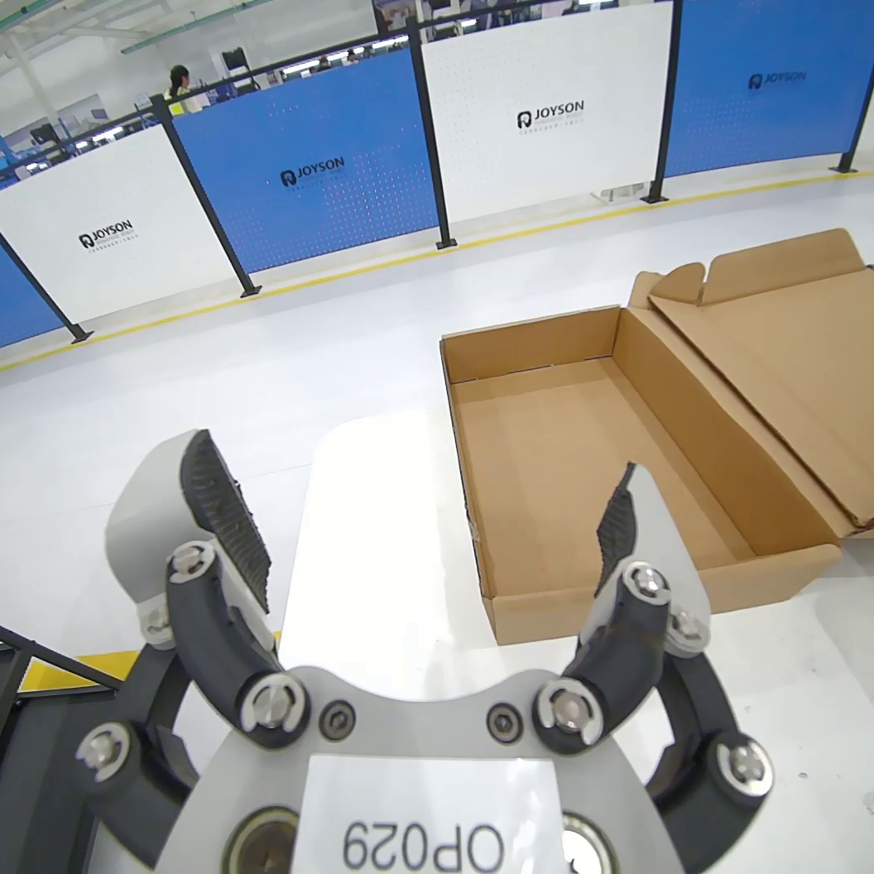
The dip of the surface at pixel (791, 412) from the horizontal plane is 20°.
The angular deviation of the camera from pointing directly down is 46°.
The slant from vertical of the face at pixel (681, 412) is 9°.
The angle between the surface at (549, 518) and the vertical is 87°.
